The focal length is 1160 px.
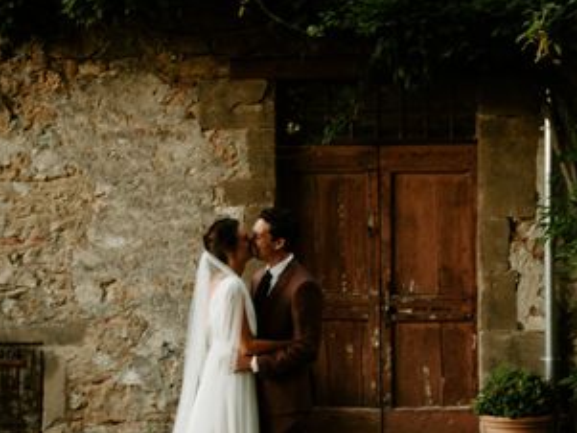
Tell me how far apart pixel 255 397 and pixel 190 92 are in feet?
11.9

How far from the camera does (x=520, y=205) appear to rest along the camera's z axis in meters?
7.97

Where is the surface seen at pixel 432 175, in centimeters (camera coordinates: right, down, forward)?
(102, -29, 821)

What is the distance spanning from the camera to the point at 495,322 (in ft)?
26.0

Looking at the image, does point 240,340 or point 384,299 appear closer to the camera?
point 240,340

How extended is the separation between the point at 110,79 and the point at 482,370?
334 cm

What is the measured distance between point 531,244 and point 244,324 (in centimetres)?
340

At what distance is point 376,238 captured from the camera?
26.9ft

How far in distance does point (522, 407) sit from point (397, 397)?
3.33ft

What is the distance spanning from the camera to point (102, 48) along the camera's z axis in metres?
8.40

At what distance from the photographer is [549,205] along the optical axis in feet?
25.1

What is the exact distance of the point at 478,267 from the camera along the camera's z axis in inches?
316

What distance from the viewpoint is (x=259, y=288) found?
5377 mm

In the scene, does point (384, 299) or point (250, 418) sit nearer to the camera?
point (250, 418)

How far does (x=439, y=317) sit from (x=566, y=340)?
877 mm

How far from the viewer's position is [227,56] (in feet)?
27.2

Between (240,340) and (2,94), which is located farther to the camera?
(2,94)

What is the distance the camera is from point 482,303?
26.1 feet

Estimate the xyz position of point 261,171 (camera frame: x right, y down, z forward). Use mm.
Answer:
(-188, -316, 8181)

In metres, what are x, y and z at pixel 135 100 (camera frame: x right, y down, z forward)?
(-1.10, -0.83, 8.36)

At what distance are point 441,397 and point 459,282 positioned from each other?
82 centimetres
